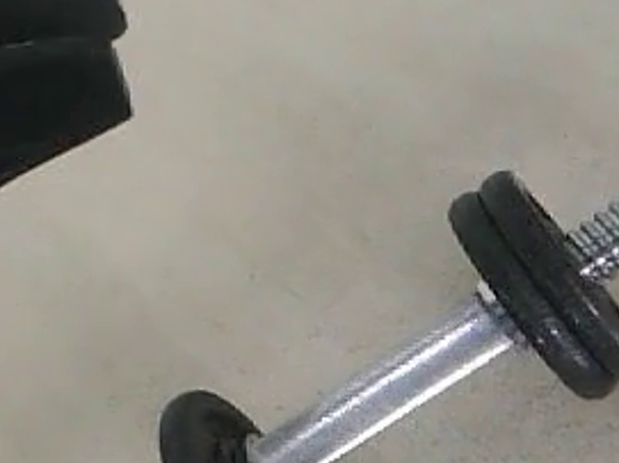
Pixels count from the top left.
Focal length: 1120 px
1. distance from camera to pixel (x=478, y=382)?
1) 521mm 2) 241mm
1
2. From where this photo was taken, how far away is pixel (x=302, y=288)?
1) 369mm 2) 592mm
2
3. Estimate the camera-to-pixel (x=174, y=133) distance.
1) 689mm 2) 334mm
1
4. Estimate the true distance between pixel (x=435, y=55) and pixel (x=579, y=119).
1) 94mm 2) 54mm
1
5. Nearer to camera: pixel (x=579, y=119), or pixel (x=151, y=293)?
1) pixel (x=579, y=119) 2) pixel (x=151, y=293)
1
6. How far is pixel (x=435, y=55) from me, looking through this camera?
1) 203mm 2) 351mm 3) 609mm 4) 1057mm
3
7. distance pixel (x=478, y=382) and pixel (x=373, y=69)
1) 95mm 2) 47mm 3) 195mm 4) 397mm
3
